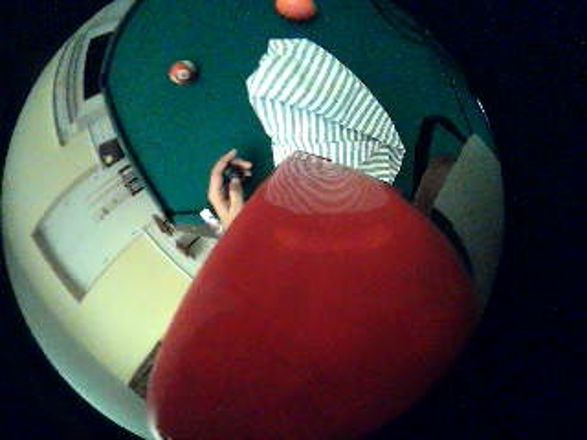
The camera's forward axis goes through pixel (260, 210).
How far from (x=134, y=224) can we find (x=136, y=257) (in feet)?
1.910

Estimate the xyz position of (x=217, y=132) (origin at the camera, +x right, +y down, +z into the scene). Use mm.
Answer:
(-101, -184, 302)

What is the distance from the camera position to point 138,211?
2058 millimetres

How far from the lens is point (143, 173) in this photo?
2.200 ft

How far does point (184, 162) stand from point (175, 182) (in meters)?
0.154

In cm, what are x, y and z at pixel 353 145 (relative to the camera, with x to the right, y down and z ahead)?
(13.1, -9.2, 16.7)

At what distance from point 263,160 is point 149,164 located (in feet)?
2.081

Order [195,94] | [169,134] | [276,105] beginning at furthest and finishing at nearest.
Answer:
1. [169,134]
2. [195,94]
3. [276,105]

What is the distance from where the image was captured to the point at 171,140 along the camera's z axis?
393 mm

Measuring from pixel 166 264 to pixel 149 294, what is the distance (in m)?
0.603

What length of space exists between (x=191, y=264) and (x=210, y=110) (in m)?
2.590

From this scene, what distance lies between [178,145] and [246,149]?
262 mm

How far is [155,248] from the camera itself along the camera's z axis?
6.876 feet

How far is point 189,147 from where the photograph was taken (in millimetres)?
374

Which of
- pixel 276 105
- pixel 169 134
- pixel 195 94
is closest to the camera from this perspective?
pixel 276 105

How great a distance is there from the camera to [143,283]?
1.757m

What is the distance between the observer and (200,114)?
0.948 ft

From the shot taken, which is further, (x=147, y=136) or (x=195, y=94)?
(x=147, y=136)

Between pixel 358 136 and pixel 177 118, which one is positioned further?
pixel 177 118

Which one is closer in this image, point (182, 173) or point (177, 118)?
point (177, 118)

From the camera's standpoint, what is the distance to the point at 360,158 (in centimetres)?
17.8

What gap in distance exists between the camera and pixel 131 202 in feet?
6.610

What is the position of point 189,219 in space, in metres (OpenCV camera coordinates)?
(-0.328, 0.040, 0.621)
